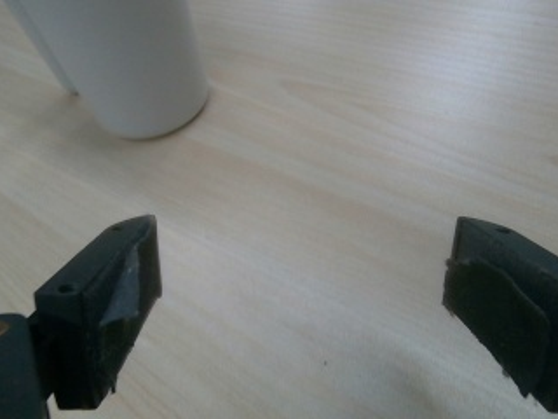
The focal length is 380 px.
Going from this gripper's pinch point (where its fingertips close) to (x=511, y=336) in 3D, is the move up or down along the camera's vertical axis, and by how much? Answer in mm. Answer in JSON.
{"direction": "down", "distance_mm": 19}

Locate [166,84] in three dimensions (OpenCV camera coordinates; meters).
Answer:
(-0.061, -0.067, 0.202)

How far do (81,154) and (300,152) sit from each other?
126 mm

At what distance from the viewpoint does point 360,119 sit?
20.4 cm

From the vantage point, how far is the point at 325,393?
0.126 metres

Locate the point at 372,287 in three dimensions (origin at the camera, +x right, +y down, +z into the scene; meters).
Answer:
(0.036, 0.030, 0.147)

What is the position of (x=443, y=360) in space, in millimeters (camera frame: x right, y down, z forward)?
(55, 51, 128)

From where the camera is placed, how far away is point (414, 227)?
0.160 metres

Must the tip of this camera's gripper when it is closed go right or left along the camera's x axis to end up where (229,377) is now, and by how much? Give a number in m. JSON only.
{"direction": "left", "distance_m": 0.023}

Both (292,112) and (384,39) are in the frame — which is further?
(384,39)

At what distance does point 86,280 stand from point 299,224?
110 millimetres

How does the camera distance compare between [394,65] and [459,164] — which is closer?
[459,164]

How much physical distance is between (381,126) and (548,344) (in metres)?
0.148

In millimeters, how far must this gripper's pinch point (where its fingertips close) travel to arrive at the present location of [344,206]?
63

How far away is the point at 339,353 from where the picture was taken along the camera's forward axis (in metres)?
0.133

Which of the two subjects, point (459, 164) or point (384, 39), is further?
point (384, 39)

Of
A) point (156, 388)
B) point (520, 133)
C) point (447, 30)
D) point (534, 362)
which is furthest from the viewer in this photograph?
point (447, 30)

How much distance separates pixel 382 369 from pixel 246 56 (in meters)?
0.210

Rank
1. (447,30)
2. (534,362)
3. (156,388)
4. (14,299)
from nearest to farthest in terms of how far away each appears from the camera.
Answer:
(534,362) → (156,388) → (14,299) → (447,30)

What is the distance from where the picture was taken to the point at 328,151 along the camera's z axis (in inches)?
7.58

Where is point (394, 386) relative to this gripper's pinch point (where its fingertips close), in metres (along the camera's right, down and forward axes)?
(0.032, 0.052, 0.012)

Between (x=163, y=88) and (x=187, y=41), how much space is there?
0.093 feet

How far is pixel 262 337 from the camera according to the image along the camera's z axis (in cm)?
13.9

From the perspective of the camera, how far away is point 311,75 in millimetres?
233

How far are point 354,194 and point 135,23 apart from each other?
5.19 inches

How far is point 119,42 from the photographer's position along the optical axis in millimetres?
181

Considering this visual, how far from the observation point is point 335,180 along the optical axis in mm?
181
